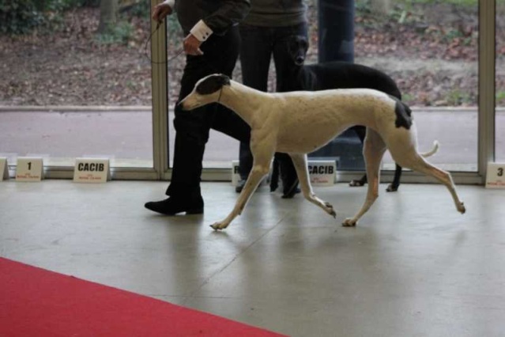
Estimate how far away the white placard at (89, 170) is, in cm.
986.9
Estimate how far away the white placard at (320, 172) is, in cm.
947.1
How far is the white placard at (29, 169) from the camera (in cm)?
998.2
